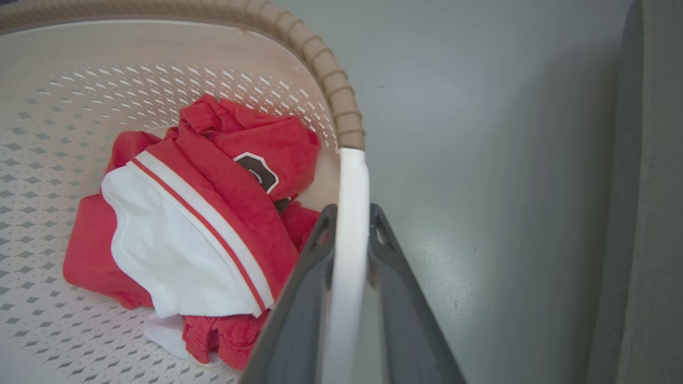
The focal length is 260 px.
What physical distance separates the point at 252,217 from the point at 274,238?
0.065ft

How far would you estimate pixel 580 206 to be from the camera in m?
0.212

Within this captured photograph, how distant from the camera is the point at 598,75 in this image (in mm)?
211

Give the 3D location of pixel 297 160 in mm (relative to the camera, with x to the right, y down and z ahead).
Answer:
(-31, -22, 188)

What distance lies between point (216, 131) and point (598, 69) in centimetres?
31.7

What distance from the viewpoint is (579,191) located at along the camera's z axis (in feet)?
0.698

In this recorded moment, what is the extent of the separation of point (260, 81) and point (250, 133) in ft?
0.118

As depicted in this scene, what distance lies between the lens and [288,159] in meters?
0.186

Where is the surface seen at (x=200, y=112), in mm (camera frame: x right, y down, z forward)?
(-99, -56, 182)

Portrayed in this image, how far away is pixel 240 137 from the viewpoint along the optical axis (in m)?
0.182

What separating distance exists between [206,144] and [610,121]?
314 millimetres

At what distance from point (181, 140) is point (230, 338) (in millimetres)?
141

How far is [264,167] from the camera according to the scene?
183 mm

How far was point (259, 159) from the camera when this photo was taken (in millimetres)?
183

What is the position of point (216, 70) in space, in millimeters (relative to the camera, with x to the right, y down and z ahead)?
(-78, -76, 162)

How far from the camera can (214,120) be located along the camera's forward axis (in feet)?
0.609

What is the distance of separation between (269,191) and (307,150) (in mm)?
40

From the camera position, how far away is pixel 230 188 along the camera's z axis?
0.173m
